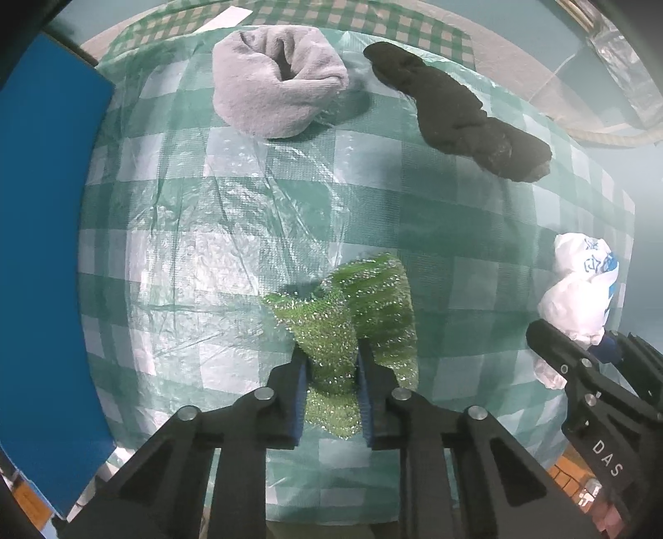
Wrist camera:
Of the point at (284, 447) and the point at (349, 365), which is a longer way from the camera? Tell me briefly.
Looks like the point at (349, 365).
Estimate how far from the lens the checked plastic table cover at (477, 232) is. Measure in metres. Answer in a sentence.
The camera is 0.121 meters from the checked plastic table cover at (477, 232).
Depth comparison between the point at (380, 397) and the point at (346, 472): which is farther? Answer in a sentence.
I think the point at (346, 472).
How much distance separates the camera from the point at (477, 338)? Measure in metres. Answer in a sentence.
Its depth is about 0.130 meters.
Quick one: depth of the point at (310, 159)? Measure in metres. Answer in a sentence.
It's roughly 0.110 meters from the lens.
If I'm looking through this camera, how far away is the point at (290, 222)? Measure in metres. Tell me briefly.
About 0.115 meters.
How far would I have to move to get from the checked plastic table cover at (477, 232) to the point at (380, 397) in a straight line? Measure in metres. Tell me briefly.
Roughly 0.100 meters.
